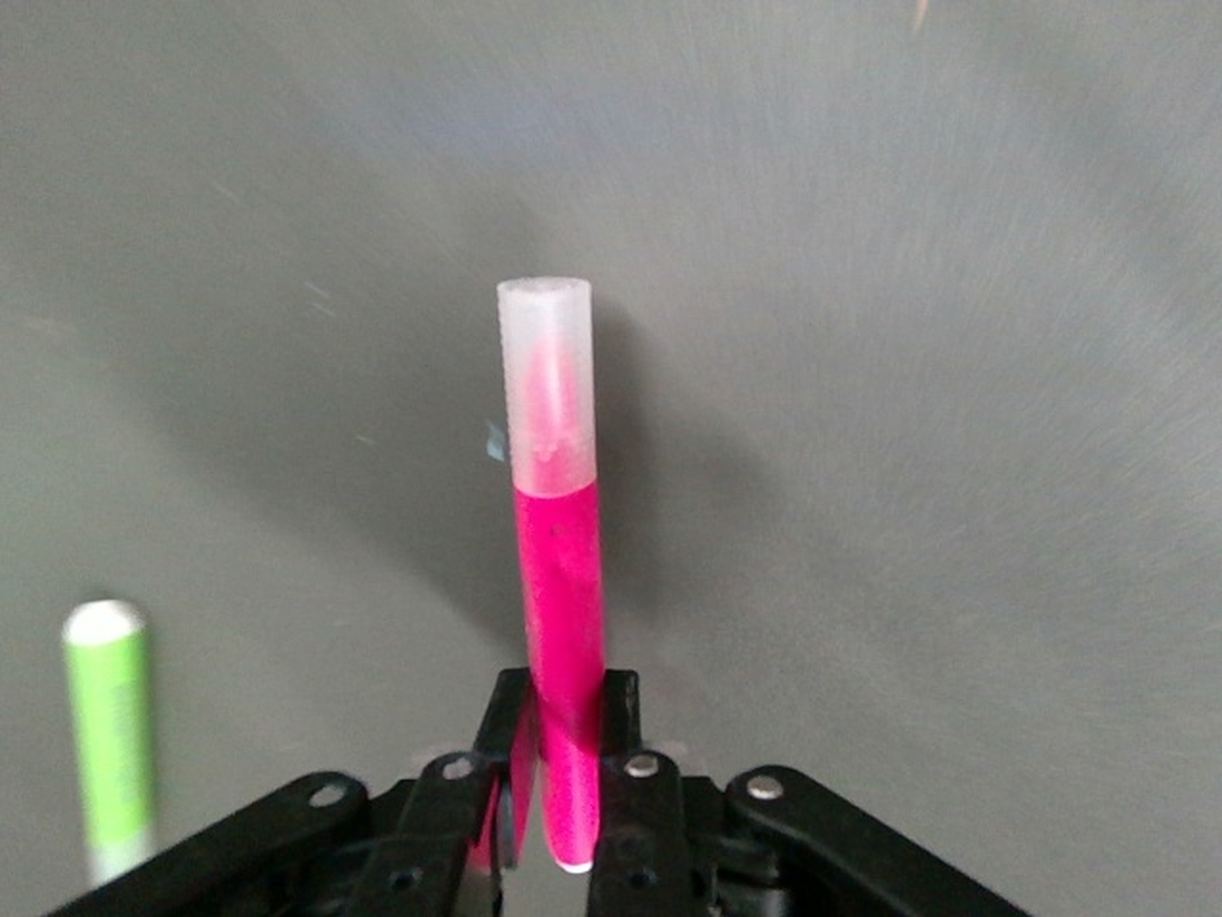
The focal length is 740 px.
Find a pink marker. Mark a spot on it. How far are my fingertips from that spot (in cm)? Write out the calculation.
Where the fingertips would meet: at (570, 746), depth ≈ 16.4 cm
Pink marker: at (545, 310), depth ≈ 11.7 cm
Ahead = object depth − fingertip depth = 11.7 − 16.4 = -4.7 cm
Right of the fingertips ≈ -0.1 cm
Down from the fingertips ≈ -8.7 cm
Distance = √(ahead² + right² + down²) = √((-4.7)² + (-0.1)² + (-8.7)²) = 9.9 cm
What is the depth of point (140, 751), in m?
0.240
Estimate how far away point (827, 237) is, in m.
0.132
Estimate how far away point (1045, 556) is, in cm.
14.4
